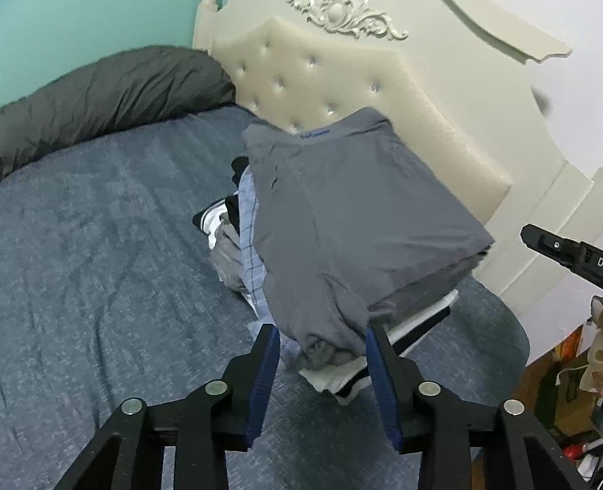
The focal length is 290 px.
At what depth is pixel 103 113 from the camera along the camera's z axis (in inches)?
23.01

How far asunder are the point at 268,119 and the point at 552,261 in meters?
0.801

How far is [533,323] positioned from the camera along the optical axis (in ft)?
1.688

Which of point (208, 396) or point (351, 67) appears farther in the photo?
point (351, 67)

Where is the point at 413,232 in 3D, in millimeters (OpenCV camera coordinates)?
(86, -10, 208)

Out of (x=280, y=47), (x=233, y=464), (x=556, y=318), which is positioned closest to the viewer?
(x=233, y=464)

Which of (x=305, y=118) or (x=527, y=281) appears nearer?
(x=527, y=281)

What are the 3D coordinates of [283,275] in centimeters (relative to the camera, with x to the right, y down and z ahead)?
(-1.1, 1.8, 16.8)

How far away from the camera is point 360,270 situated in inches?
6.83

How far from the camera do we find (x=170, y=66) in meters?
0.667

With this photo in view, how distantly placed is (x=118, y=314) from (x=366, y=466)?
39.8 cm

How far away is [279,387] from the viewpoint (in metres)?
0.335

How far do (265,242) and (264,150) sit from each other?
0.372 ft

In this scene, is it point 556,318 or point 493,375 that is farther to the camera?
point 556,318

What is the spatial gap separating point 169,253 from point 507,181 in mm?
618

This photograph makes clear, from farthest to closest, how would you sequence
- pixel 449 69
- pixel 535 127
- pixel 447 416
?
pixel 449 69, pixel 535 127, pixel 447 416

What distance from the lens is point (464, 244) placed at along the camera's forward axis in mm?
217

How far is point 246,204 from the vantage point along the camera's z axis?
0.725 ft

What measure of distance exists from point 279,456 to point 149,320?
25.8 centimetres

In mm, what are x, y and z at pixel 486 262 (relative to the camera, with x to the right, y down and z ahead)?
(388, 37, 512)

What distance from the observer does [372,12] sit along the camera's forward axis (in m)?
0.444

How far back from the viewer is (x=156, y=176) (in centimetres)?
57.9

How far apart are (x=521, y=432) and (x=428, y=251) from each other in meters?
0.164
